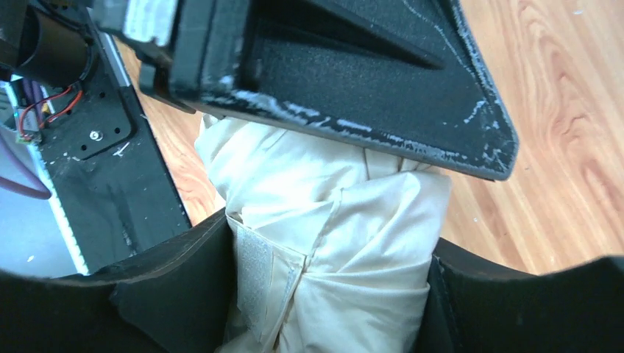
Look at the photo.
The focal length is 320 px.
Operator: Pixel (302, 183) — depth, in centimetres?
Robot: 8.8 centimetres
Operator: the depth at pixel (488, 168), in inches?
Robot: 3.2 inches
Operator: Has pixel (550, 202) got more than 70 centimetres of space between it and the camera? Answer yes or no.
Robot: no
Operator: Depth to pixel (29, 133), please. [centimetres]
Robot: 32.6 centimetres
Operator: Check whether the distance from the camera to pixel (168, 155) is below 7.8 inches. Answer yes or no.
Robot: no
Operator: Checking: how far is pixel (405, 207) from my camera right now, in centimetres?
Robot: 8.4 centimetres
